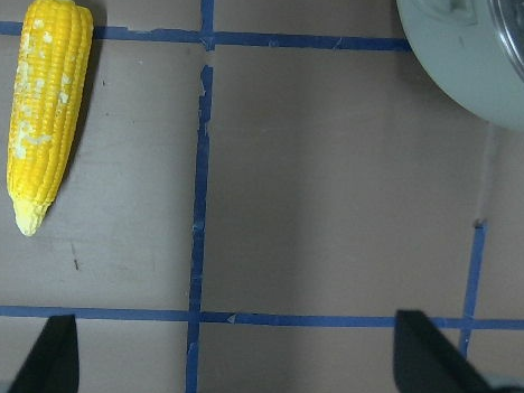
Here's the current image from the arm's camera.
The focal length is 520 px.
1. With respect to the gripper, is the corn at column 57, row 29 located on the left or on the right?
Left.
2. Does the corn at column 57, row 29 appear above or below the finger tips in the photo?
Above.
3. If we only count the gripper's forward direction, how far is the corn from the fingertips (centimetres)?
About 21.0cm.
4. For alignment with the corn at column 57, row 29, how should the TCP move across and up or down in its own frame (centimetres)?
Left by 10.6cm / up by 10.9cm.
